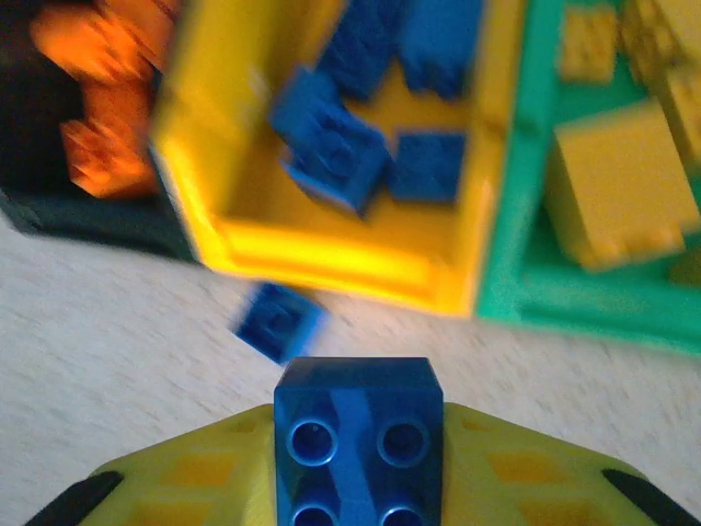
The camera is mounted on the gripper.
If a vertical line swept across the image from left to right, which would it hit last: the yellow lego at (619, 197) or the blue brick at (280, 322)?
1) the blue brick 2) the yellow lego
2) the yellow lego
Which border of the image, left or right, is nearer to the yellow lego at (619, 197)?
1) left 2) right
2) right
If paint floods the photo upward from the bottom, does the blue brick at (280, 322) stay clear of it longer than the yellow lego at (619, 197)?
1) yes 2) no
2) no
